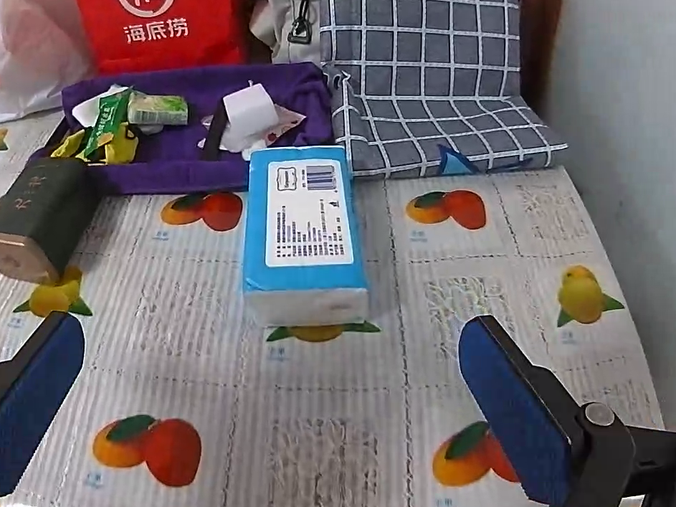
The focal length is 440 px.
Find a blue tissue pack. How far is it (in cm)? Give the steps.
Pixel: (307, 229)
Edges: (243, 239), (360, 234)
Size in the image = √((360 - 243)² + (239 - 234)²) = 117 px
Real size ≈ 8.9 cm
Depth = focal length × real size / size in the image = 440 × 8.9 / 117 = 33.5 cm
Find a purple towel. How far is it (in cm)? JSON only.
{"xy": [163, 168], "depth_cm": 44.1}
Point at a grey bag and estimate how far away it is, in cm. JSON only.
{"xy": [285, 3], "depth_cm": 56.3}
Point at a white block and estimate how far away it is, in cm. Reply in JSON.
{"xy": [249, 111], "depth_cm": 46.0}
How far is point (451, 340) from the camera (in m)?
0.314
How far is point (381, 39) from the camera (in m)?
0.498
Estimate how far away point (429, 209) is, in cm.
41.5
